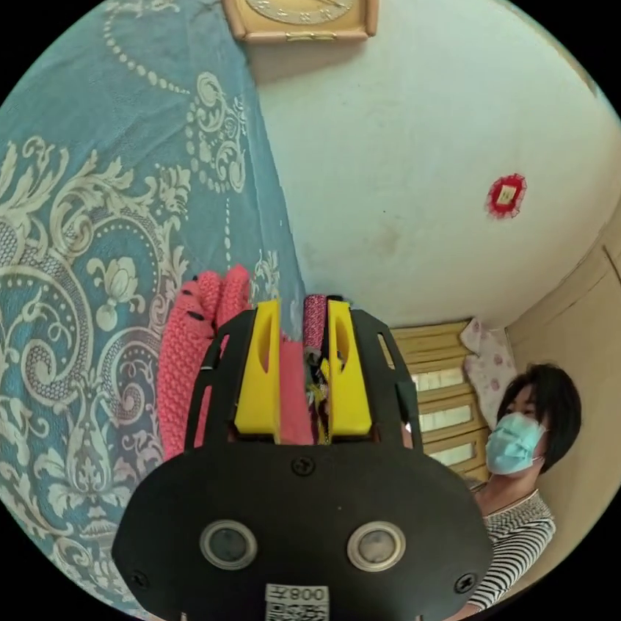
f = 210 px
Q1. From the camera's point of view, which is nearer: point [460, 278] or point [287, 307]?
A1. Weighing point [460, 278] against point [287, 307] for camera distance, the nearer is point [287, 307].

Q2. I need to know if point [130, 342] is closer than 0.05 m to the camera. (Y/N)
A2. N

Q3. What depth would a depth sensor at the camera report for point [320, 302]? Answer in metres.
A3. The distance between the lens and point [320, 302] is 1.21 m.

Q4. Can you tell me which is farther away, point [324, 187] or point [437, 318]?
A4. When point [324, 187] and point [437, 318] are compared by camera distance, the farther is point [437, 318].

